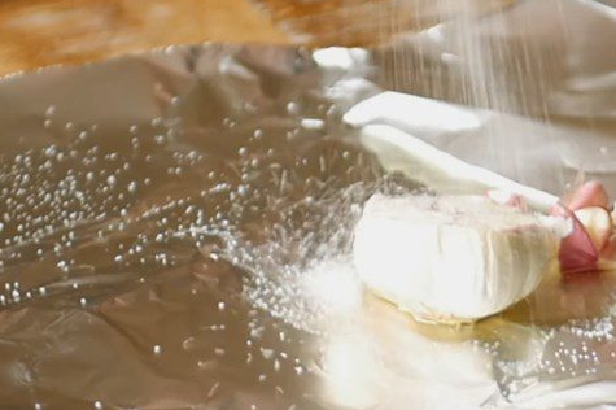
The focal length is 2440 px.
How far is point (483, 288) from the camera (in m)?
0.688
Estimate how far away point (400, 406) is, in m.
0.658
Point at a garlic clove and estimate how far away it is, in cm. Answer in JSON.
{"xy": [576, 245], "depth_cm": 72.2}
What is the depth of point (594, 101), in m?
0.827
